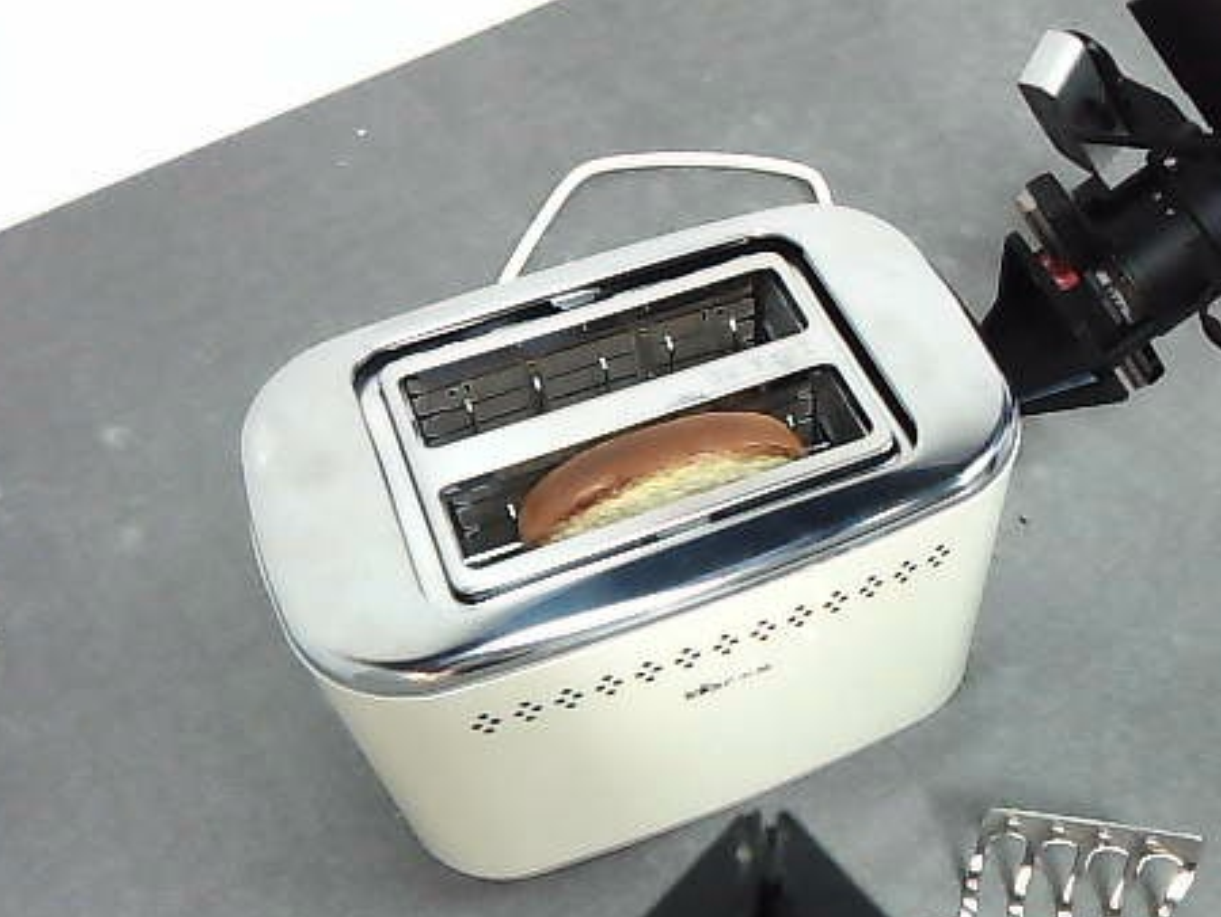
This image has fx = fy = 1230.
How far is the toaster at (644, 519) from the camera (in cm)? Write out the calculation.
Physical size ~ 23.6 cm
Endpoints: (304, 664), (996, 371)
Apparent size = sqrt((996 - 304)**2 + (664 - 371)**2) = 751 px
Distance = focal length * physical size / apparent size = 1230 * 23.6 / 751 = 38.7 cm
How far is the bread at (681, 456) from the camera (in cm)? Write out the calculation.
Physical size ~ 8.9 cm
Endpoints: (521, 509), (781, 423)
Apparent size = sqrt((781 - 521)**2 + (509 - 423)**2) = 274 px
Distance = focal length * physical size / apparent size = 1230 * 8.9 / 274 = 40.0 cm
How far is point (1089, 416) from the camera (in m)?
0.634
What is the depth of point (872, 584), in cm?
40.2
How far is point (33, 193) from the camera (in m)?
0.729
